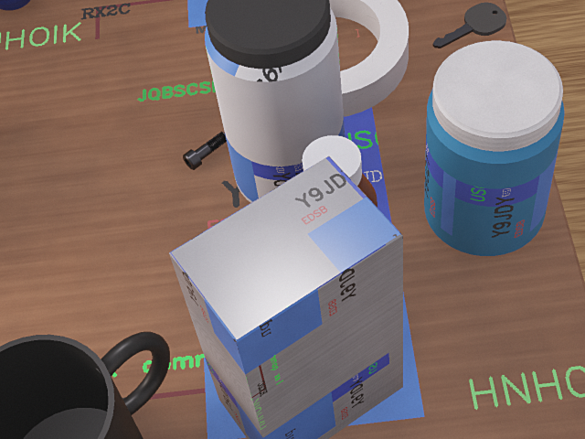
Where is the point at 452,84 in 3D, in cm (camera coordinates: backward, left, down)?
(-56.9, -8.6, -7.2)

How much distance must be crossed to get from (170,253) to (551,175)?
0.794 ft

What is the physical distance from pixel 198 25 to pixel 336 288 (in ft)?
1.190

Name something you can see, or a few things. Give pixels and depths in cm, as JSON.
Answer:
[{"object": "mug", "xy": [73, 388], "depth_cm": 58.7}]

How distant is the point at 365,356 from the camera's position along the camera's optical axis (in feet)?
1.770

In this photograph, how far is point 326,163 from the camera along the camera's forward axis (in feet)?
1.628

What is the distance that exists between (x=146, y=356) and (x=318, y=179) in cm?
19.5

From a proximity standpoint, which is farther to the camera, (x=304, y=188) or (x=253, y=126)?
(x=253, y=126)

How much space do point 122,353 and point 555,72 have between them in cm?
27.2

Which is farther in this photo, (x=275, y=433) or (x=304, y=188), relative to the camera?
(x=275, y=433)

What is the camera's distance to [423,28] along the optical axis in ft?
2.476

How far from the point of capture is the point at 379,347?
0.542 metres

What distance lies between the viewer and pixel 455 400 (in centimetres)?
59.6

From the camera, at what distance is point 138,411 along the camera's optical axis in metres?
0.609

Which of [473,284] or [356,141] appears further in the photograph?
[356,141]

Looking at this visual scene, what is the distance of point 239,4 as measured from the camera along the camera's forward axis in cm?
57.1

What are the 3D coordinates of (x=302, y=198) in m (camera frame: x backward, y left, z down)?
(-0.486, -0.004, -0.009)

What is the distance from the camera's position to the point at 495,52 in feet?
1.901
